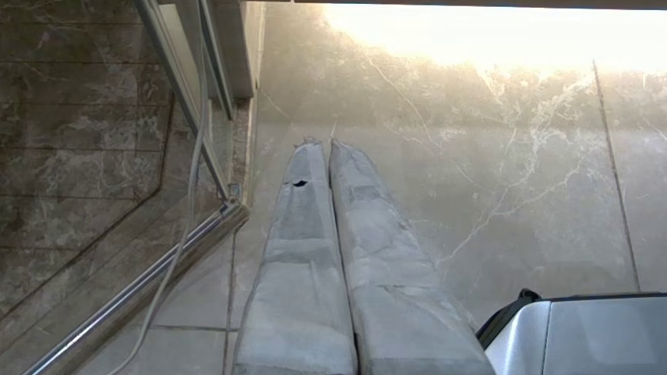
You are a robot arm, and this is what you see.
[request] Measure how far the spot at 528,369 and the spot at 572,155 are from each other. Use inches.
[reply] Close to 17.3 in.
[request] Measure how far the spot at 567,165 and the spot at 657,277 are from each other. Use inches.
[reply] Close to 7.6 in.
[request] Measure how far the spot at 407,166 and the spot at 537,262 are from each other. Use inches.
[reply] Close to 8.6 in.
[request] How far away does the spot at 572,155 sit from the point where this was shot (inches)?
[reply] Somewhere near 31.0 in.
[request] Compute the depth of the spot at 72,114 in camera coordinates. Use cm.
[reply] Depth: 71.9 cm.
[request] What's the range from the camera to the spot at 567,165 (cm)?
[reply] Roughly 78.1 cm.
